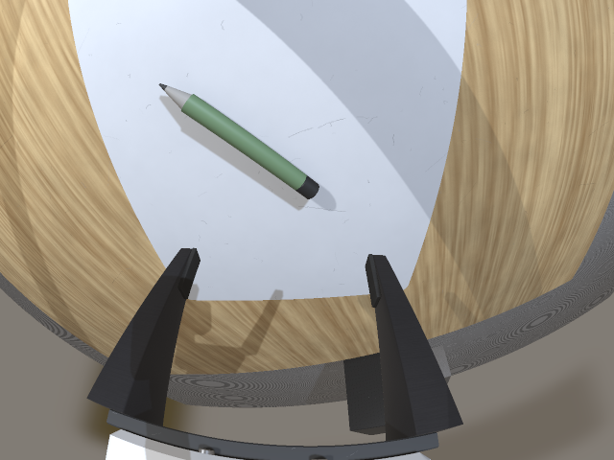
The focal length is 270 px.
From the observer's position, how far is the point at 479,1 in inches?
4.30

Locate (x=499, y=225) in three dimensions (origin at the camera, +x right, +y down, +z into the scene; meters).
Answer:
(0.219, -0.005, 0.249)

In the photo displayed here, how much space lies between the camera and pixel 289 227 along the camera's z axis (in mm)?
244

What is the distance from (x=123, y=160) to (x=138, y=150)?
21 mm

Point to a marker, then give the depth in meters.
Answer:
(243, 141), 0.172 meters

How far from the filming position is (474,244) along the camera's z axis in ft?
0.880

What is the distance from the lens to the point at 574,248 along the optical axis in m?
0.289

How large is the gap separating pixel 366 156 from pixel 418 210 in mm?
78

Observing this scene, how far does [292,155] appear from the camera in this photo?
0.644 ft

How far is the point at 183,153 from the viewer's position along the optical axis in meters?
0.190

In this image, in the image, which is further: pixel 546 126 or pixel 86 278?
pixel 86 278

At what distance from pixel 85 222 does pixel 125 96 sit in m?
0.167

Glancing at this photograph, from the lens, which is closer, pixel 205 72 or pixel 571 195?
pixel 205 72

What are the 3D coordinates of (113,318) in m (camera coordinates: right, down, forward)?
(-0.351, 0.161, 0.378)

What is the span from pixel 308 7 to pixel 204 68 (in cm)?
7.9

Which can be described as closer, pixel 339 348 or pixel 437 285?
pixel 437 285

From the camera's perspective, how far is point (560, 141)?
0.573ft

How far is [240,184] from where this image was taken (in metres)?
0.212
